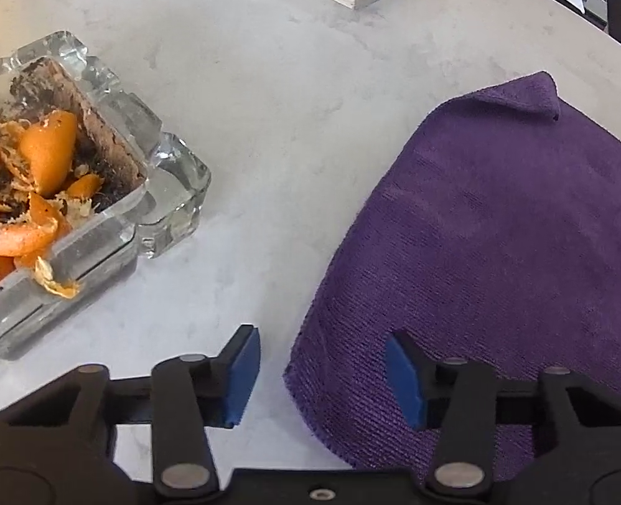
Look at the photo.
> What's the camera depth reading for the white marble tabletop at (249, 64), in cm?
26.4 centimeters.
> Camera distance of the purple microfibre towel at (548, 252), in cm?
22.3 centimeters.
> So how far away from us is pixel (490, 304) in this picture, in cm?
19.8 centimeters.
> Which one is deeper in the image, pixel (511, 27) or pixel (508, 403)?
Pixel (511, 27).
